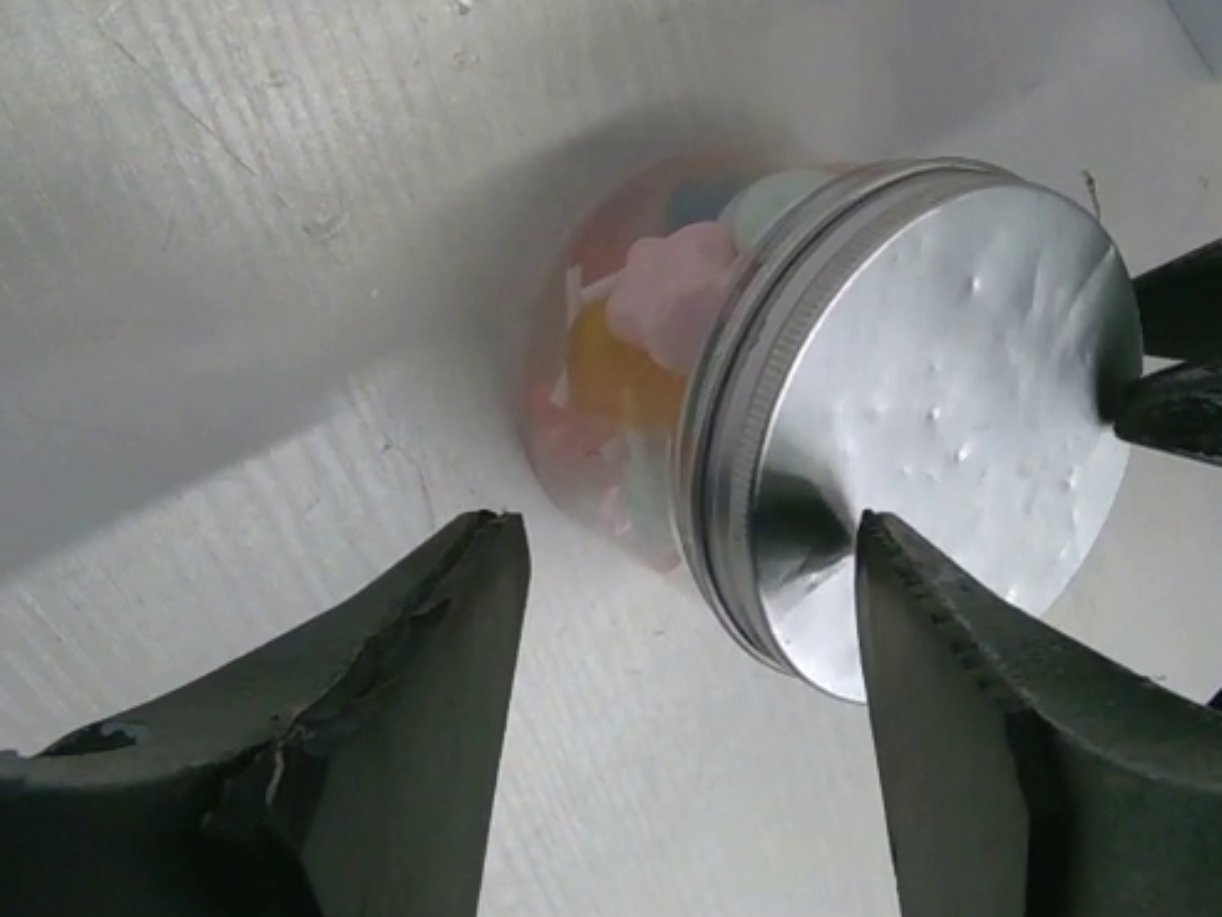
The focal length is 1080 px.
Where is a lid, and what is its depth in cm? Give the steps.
Position in the image: (927, 339)
Edge pixels: (792, 672), (1025, 183)
Size in pixels = √((1025 − 792)² + (672 − 183)²) = 542 px
Real size ≈ 7.7 cm
Depth = focal length × real size ÷ size in pixels = 1080 × 7.7 ÷ 542 = 15.3 cm
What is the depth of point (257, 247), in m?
0.158
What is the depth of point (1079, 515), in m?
0.181
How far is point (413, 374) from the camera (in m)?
0.178
